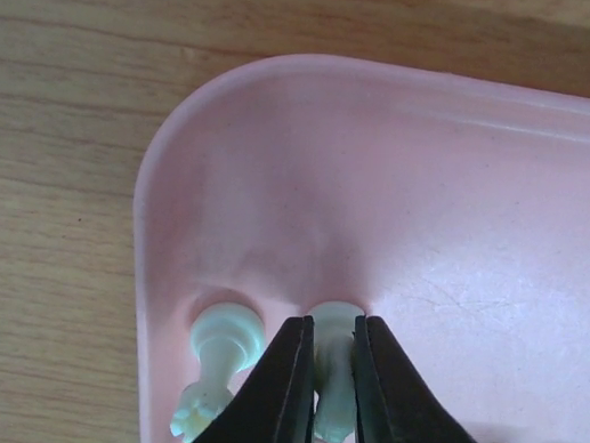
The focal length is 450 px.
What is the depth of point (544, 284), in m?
0.102
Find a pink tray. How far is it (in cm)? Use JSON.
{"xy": [517, 226], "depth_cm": 9.6}
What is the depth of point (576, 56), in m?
0.085
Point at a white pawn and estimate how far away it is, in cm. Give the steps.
Pixel: (228, 332)
Edges: (170, 422), (249, 308)
Size in pixels = √((249 − 170)² + (422 − 308)²) = 139 px
Actual size ≈ 2.8 cm
Depth = focal length × actual size / size in pixels = 450 × 2.8 / 139 = 9.1 cm
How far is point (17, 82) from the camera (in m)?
0.090
